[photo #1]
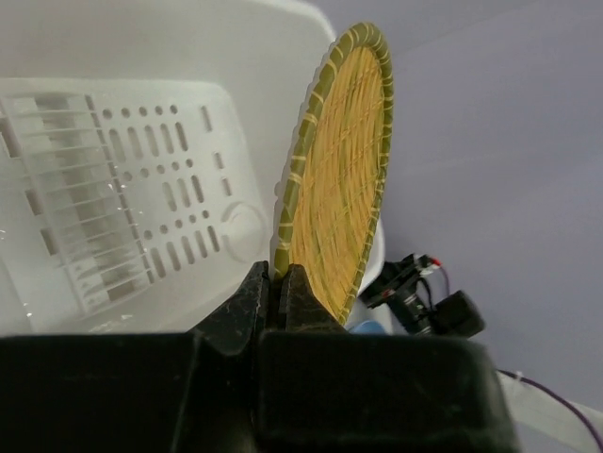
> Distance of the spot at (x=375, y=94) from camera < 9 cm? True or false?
False
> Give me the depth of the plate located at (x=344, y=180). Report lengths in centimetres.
Around 20.0 cm
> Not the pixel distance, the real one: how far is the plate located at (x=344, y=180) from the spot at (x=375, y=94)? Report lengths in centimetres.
Around 5.3 cm
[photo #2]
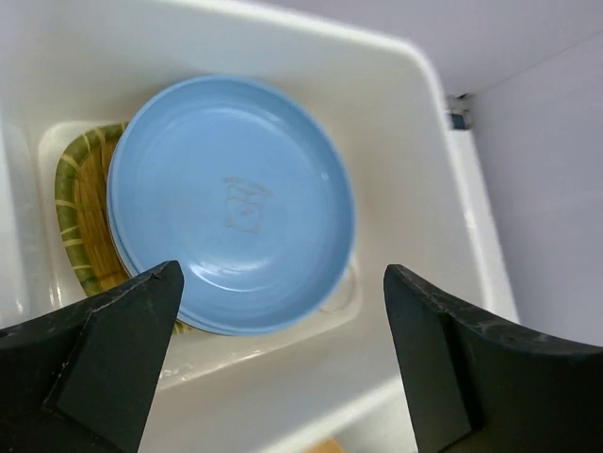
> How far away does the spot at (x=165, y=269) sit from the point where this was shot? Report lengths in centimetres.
Around 13.4 cm
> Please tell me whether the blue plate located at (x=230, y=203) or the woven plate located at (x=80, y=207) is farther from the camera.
The blue plate
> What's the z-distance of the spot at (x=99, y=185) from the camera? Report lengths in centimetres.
Around 24.8 cm
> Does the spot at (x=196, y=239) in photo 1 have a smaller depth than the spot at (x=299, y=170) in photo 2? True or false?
False
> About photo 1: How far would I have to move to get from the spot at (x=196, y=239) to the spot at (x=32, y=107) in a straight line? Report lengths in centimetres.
Around 18.2 cm
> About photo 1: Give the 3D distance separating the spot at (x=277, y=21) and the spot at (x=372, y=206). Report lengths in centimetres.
Around 22.2 cm
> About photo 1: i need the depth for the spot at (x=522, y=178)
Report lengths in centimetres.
Around 66.5 cm
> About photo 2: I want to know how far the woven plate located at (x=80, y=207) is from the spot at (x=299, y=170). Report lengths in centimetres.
Around 17.1 cm
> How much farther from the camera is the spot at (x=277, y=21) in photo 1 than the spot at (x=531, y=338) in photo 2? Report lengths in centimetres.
28.3 cm
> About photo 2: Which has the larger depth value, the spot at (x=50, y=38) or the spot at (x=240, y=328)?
The spot at (x=240, y=328)
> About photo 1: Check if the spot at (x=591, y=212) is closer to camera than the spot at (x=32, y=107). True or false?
False
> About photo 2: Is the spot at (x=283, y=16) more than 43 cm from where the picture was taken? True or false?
False
